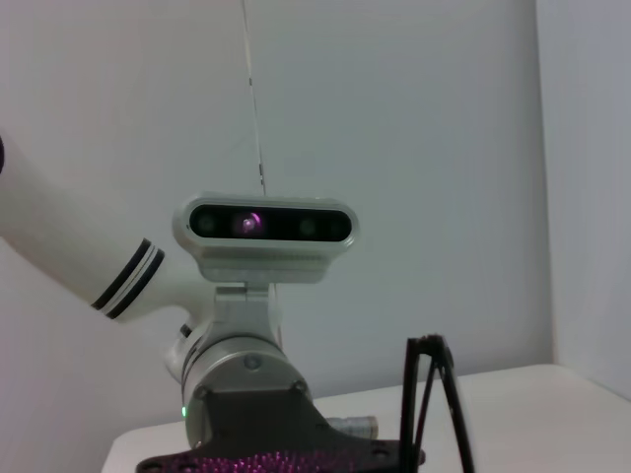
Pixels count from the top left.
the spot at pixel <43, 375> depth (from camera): 745 mm.
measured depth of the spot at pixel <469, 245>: 836 mm.
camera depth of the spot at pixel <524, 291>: 866 mm.
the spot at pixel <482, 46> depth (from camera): 786 mm.
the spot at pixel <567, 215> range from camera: 788 mm.
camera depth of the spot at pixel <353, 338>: 822 mm.
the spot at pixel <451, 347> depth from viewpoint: 856 mm.
